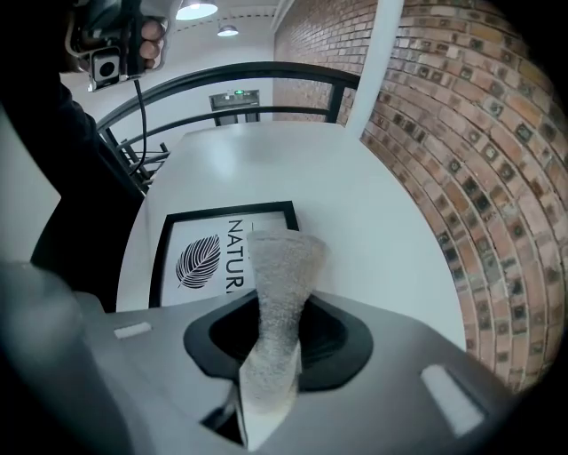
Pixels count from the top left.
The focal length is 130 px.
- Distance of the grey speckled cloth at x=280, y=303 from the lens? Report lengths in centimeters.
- The grey speckled cloth at x=280, y=303 sits about 8.1 cm away.
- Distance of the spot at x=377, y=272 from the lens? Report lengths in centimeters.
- The spot at x=377, y=272 sits about 15.6 cm away.
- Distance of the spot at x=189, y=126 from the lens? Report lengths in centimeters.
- The spot at x=189, y=126 sits about 237.4 cm away.
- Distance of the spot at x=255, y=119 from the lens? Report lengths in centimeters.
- The spot at x=255, y=119 sits about 293.5 cm away.
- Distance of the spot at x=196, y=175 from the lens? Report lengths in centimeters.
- The spot at x=196, y=175 sits about 23.1 cm away.
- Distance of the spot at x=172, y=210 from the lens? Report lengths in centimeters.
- The spot at x=172, y=210 sits about 18.6 cm away.
